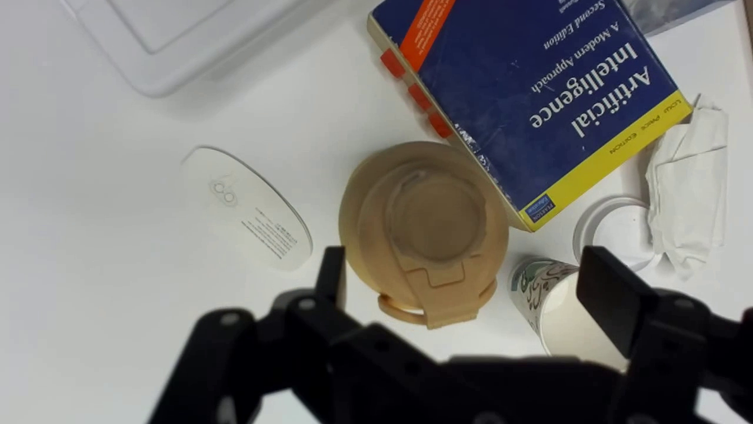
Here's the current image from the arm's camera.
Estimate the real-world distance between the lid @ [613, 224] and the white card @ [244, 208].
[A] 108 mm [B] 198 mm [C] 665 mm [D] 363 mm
[D]
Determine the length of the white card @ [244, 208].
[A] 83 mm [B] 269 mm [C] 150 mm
[C]
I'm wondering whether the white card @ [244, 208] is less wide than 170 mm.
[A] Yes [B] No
[A]
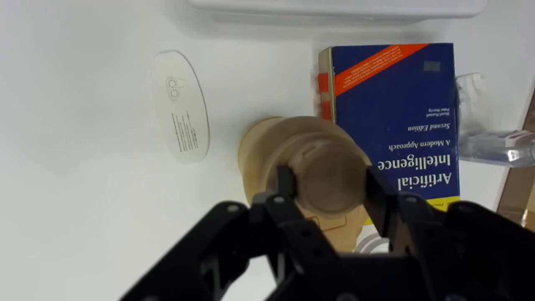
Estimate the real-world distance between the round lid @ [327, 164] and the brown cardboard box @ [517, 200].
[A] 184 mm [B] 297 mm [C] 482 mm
[C]
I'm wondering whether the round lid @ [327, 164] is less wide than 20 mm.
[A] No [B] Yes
[A]
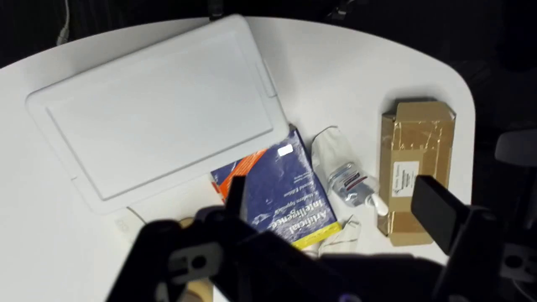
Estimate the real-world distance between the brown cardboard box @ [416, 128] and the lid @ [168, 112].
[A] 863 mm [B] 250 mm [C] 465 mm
[C]
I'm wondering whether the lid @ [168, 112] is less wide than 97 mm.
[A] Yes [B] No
[B]
